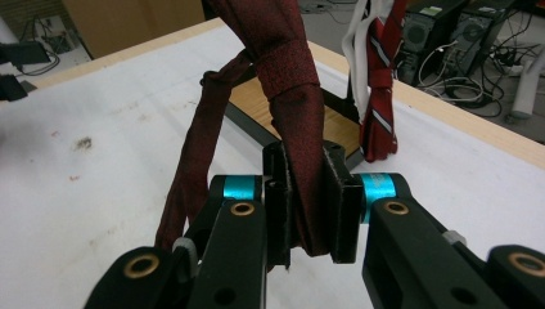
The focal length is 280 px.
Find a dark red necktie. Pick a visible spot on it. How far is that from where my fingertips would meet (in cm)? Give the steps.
Where the fingertips would meet: at (294, 170), depth ≈ 11.2 cm
Dark red necktie: at (377, 133), depth ≈ 20.9 cm
Ahead = object depth - fingertip depth = 20.9 - 11.2 = 9.7 cm
Right of the fingertips ≈ 7.0 cm
Down from the fingertips ≈ -2.2 cm
Straight-line distance = √(ahead² + right² + down²) = √(9.7² + 7.0² + (-2.2)²) = 12.2 cm
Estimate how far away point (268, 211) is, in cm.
8.1
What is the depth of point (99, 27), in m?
1.538
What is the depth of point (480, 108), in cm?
132.3
